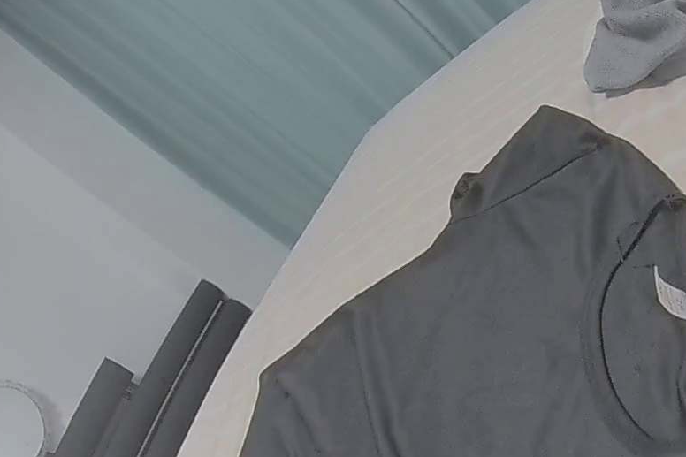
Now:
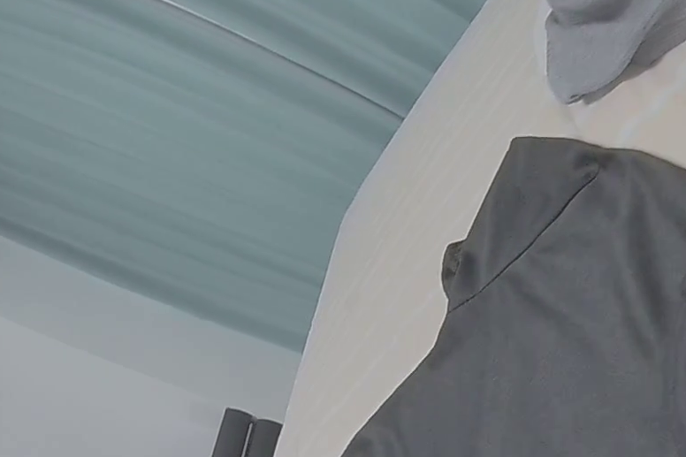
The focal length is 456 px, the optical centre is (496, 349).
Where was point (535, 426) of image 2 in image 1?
[491, 311]
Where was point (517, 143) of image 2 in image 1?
[544, 110]
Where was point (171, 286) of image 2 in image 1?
[182, 149]
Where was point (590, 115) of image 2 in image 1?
[606, 106]
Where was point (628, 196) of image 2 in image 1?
[608, 171]
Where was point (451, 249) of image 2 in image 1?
[465, 177]
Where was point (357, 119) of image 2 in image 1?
[409, 42]
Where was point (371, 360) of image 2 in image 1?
[368, 254]
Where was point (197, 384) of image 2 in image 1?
[181, 249]
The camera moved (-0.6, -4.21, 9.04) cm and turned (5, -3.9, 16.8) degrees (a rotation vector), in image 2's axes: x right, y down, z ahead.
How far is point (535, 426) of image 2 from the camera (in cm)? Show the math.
Same point in image 1: (491, 311)
Lens distortion: small
Without the rotation = (491, 311) rotated by (-5, 3.9, -16.8) degrees = (517, 349)
Parallax in y = 349 − 426 = -77 px
Pixels from centre = 349 − 349 = 0 px
Depth = (focal length × move down − pixels from centre × move ahead) / parallax = (456 × (-4.21) − 0 × 9.04) / (-77) = (-1919.76 − 0) / (-77) = -1919.76 / (-77) = 24.9 cm
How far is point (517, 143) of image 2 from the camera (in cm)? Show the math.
Same point in image 1: (544, 110)
Lens distortion: too large to triangulate
Depth ≈ 35.1 cm
